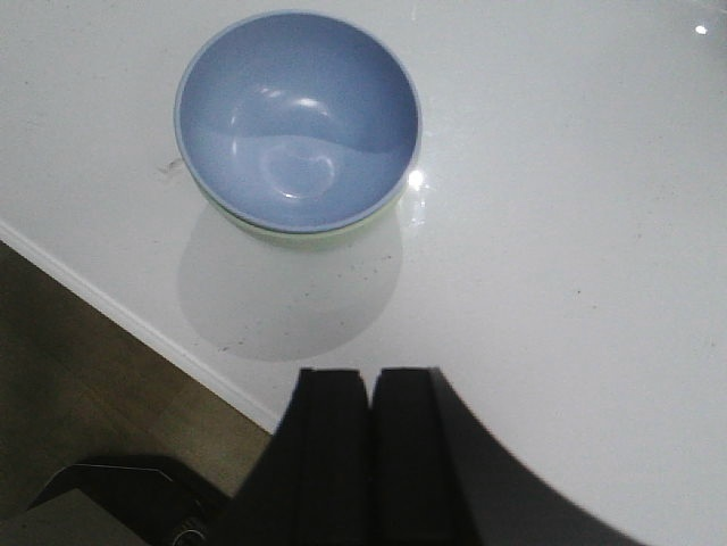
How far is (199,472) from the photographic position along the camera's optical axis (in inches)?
39.04

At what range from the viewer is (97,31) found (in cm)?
43.2

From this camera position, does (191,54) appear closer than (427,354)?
No

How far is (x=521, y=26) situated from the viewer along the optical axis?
445 millimetres

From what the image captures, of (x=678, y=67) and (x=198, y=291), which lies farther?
(x=678, y=67)

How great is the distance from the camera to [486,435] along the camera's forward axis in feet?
0.30

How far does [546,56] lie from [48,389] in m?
1.03

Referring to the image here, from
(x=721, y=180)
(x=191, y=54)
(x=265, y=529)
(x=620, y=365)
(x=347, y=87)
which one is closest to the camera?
(x=265, y=529)

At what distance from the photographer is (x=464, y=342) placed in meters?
0.34

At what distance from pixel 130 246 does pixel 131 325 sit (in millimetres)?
53

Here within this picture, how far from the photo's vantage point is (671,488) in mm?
306

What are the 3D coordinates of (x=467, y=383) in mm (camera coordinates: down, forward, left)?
(72, 327, -63)

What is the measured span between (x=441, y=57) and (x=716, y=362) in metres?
0.28

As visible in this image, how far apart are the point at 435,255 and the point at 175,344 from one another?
169mm

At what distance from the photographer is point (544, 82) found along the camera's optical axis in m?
0.42

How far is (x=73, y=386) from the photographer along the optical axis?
1.05m

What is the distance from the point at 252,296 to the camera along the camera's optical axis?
13.61 inches

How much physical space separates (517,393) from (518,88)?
0.23 meters

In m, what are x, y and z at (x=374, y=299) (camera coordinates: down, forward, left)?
(0.025, 0.347, -0.009)

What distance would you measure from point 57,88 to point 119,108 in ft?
0.17

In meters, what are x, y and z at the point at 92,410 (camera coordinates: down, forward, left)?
(0.275, 1.034, 0.490)

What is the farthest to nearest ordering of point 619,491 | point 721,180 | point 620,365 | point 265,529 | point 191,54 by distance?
point 191,54 > point 721,180 > point 620,365 > point 619,491 > point 265,529

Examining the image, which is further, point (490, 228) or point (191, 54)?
point (191, 54)
